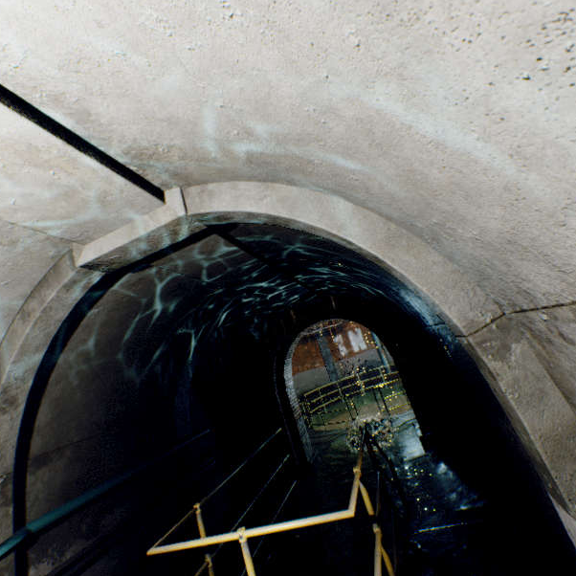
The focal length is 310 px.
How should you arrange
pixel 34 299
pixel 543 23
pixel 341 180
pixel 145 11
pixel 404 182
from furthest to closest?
pixel 34 299
pixel 341 180
pixel 404 182
pixel 145 11
pixel 543 23

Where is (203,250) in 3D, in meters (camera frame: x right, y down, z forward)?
(-0.91, -0.41, 3.28)

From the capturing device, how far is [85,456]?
3653mm

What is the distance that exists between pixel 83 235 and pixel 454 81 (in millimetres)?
2575

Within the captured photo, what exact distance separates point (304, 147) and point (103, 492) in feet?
14.4

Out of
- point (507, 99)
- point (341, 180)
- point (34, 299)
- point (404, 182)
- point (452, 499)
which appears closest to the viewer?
point (507, 99)

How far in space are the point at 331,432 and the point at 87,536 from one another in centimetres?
1031

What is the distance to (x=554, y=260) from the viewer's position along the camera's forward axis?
98cm

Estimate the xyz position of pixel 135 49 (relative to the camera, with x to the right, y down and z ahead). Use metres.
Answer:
(-0.58, -0.91, 1.16)

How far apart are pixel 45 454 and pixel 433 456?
24.9 feet

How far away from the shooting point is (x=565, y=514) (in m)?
1.53

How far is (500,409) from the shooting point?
2732 millimetres

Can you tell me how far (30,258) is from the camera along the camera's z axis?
8.01 feet

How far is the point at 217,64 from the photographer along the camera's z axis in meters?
1.14

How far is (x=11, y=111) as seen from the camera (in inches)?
53.0

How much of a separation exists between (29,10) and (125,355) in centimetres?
385

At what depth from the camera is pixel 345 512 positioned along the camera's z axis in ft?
7.20

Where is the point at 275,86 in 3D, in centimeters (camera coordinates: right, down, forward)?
(-5, -75, 115)

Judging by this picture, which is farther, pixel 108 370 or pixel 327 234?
pixel 108 370

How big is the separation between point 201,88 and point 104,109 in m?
0.59

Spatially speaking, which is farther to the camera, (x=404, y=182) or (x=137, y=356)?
(x=137, y=356)

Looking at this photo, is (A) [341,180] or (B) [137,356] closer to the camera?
(A) [341,180]

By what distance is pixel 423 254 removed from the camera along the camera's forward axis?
1788 millimetres
